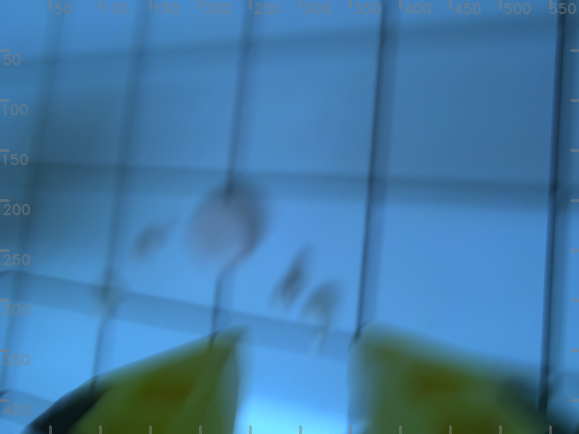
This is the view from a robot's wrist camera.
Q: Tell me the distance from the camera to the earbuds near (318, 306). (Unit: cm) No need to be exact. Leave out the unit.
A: 23
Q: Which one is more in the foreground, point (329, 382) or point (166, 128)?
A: point (329, 382)
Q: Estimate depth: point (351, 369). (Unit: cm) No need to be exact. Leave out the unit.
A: 22
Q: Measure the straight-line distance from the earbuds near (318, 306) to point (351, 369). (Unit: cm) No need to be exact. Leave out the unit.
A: 4
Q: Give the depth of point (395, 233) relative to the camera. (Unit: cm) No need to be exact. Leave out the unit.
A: 22
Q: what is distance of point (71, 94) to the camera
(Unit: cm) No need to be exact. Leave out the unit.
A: 32
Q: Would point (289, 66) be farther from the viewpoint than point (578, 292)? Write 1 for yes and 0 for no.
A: 1
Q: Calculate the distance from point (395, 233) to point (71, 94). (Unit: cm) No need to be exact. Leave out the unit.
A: 30
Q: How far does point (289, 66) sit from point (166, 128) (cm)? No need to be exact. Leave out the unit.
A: 11
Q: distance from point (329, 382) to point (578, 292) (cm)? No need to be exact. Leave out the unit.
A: 15
